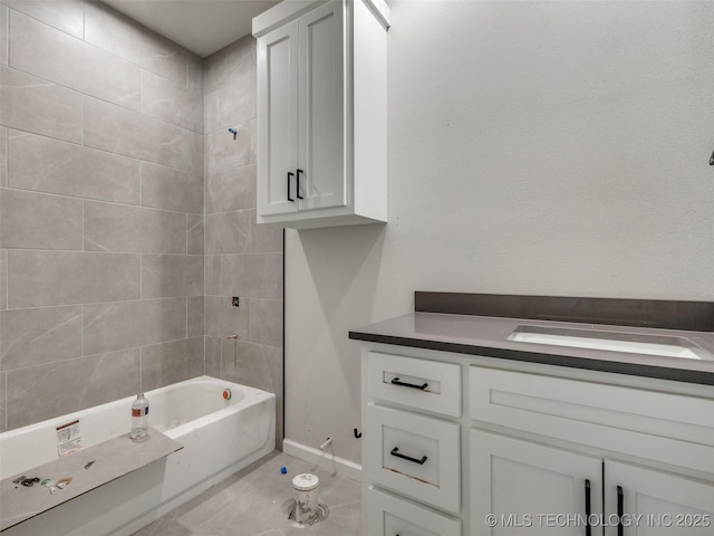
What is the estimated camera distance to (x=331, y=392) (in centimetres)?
201

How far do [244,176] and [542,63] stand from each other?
5.97 feet

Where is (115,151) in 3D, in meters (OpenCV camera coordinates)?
(-1.47, -0.71, 2.15)

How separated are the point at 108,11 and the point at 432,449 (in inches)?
115

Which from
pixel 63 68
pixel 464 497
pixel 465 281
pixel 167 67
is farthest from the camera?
pixel 167 67

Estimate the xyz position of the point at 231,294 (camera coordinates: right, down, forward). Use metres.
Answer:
(-0.88, 0.18, 2.48)

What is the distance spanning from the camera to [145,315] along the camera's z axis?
2309 mm

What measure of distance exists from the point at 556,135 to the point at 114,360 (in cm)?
261

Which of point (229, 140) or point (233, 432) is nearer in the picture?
point (233, 432)

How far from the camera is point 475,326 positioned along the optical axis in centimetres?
128

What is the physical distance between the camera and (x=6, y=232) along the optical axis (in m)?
1.74

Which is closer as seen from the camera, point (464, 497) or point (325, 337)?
point (464, 497)

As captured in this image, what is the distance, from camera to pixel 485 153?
155 cm

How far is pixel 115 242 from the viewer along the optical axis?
2.16 m

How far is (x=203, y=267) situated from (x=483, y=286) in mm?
2048

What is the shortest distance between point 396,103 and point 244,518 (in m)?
2.10

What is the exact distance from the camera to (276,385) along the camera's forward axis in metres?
2.24

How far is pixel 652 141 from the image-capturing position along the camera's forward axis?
1.25 meters

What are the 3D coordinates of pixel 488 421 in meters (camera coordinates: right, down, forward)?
(0.36, 0.42, 0.96)

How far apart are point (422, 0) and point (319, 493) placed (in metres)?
2.48

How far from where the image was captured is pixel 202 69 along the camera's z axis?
8.82 ft

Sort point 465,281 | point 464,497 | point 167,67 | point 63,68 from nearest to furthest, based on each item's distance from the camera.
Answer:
point 464,497 < point 465,281 < point 63,68 < point 167,67

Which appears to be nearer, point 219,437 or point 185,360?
point 219,437
